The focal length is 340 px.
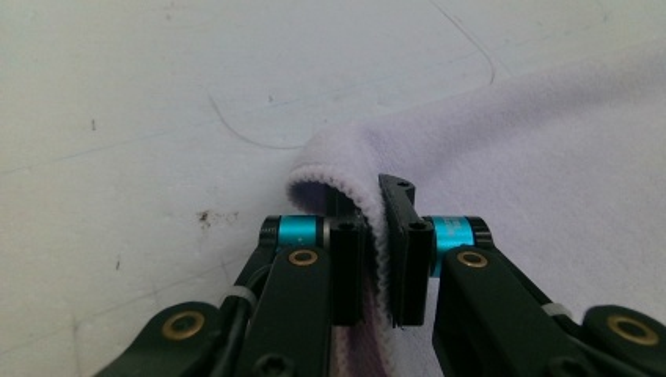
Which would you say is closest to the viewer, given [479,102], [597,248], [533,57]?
[597,248]

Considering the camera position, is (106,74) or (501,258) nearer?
(501,258)

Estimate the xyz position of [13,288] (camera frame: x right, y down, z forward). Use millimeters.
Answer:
(-87, 27, 92)

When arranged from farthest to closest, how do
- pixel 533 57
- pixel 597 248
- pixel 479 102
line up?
pixel 533 57 → pixel 479 102 → pixel 597 248

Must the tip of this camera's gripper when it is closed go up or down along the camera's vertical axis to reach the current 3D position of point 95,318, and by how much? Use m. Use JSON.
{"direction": "down", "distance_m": 0.027}

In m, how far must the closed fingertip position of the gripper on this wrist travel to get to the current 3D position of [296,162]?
0.029

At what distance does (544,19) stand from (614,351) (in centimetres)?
23.5

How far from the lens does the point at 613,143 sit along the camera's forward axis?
16.2 cm

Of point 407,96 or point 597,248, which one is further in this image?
point 407,96

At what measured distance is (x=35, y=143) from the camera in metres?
0.116

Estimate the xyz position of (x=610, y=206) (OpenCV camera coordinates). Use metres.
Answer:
(0.115, 0.008, 0.141)

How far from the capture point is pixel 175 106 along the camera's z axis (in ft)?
0.441

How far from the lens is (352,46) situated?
0.568 feet

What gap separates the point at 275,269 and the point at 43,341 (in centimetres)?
6.9

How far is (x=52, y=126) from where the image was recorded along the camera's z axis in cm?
12.1

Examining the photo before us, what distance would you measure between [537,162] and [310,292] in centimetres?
12.4

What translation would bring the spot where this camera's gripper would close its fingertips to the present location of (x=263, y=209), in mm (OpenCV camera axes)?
(-33, 0, 2)

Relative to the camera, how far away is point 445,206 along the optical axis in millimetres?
117

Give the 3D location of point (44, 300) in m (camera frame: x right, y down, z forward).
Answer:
(-0.078, 0.030, 0.091)

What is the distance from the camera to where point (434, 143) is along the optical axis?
5.23 inches

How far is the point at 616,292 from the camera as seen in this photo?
0.119m

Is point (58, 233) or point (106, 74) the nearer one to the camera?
point (58, 233)

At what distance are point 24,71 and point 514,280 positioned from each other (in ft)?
0.593

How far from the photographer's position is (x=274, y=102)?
14.3cm

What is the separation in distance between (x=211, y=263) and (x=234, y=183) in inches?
1.17

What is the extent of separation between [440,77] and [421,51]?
2.1 centimetres

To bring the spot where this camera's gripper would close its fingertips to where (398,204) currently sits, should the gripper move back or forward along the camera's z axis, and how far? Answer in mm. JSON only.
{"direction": "back", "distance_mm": 26}
